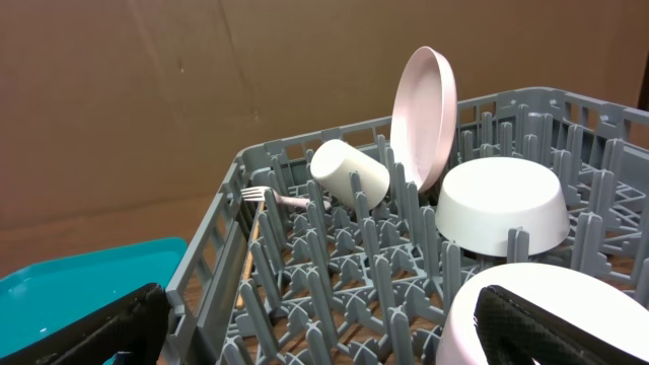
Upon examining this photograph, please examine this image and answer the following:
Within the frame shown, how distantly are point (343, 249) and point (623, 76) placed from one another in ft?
1.927

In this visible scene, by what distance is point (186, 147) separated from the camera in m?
0.626

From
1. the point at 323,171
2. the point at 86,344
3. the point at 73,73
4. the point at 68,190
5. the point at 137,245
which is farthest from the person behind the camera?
the point at 68,190

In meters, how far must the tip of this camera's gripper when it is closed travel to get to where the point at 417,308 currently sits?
0.232

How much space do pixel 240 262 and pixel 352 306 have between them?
0.504 feet

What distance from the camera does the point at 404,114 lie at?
0.501 metres

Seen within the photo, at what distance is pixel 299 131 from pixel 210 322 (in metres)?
0.392

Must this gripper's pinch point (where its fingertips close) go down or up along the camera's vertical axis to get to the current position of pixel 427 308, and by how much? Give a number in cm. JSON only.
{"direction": "down", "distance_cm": 7.8}

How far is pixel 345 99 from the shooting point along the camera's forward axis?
1.911 feet

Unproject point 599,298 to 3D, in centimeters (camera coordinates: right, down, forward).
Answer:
(15.3, 6.5, 17.9)

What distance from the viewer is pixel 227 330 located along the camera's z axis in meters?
0.312

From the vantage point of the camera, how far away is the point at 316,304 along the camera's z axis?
0.842ft

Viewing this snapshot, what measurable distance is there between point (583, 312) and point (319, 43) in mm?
497

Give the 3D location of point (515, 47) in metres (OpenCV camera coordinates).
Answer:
(0.327, -0.226, 0.550)

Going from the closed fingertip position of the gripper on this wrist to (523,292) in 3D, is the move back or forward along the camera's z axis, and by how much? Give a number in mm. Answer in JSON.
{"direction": "forward", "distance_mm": 98}

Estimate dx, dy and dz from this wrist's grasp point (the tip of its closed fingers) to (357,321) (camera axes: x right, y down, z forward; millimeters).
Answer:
(33, 96, 209)

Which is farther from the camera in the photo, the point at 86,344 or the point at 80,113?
the point at 80,113

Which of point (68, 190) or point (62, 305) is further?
point (68, 190)

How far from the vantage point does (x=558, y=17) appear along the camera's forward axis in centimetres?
53.3

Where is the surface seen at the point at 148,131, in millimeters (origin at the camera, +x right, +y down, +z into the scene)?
(-324, -93, 612)

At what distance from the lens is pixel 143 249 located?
498mm

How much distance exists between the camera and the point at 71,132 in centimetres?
61.6

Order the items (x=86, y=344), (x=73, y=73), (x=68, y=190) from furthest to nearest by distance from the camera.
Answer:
(x=68, y=190)
(x=73, y=73)
(x=86, y=344)

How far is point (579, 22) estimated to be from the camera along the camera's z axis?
1.752ft

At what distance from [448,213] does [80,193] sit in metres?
0.717

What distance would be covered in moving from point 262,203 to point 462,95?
0.410m

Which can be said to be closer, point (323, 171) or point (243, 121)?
point (323, 171)
